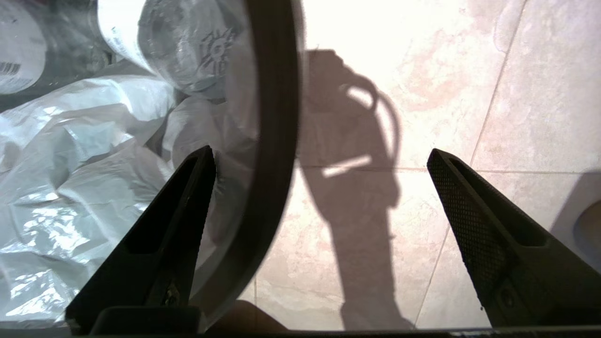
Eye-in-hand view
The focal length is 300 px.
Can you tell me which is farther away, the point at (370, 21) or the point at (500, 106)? the point at (500, 106)
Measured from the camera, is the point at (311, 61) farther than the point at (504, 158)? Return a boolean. false
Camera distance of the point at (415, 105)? 38.1cm
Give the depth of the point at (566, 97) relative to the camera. 38.5cm
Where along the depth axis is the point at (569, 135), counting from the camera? 41.2cm
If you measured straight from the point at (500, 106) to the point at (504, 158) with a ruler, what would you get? 8.2cm
